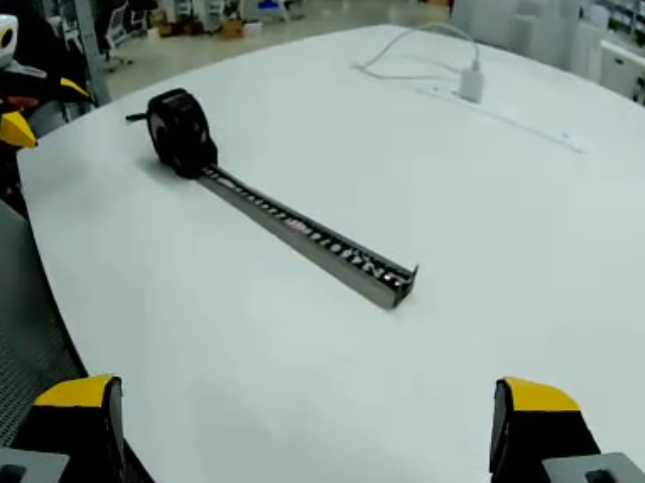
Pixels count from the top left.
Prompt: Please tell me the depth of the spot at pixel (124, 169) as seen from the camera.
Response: 0.359 m

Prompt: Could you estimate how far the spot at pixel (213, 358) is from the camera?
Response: 0.205 m

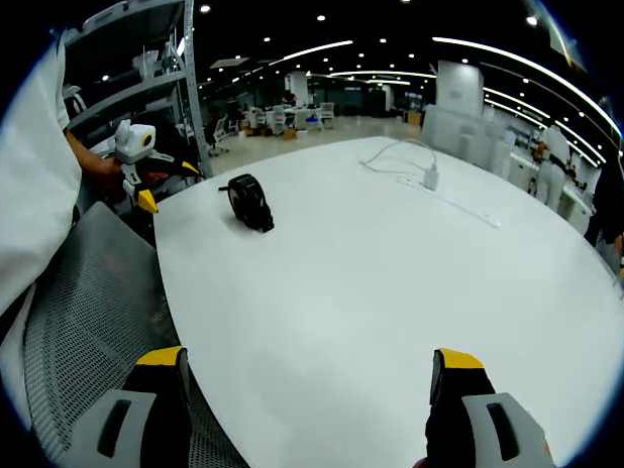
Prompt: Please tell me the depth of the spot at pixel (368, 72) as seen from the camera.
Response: 4.321 m

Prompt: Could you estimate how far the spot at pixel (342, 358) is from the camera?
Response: 0.179 m

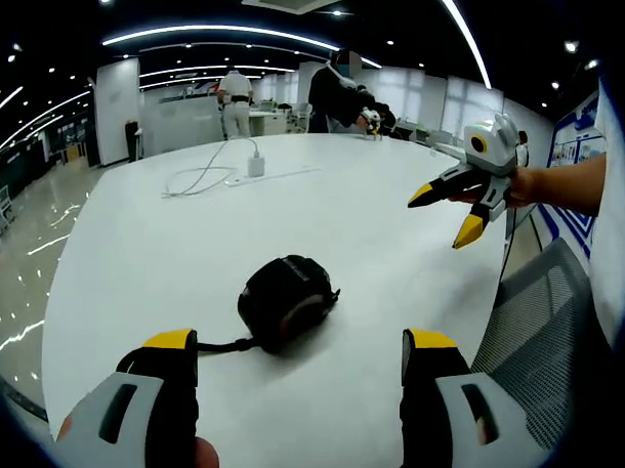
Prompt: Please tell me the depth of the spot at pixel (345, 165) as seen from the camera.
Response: 0.734 m

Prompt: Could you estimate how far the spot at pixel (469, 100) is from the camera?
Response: 3.396 m

